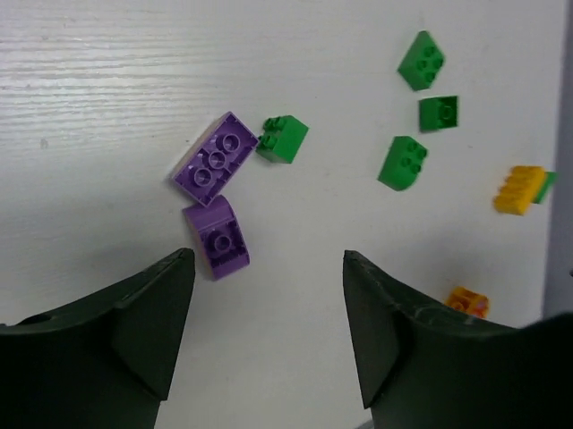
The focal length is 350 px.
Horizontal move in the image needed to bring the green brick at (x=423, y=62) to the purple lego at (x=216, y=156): left.
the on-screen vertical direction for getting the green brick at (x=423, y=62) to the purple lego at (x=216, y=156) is down
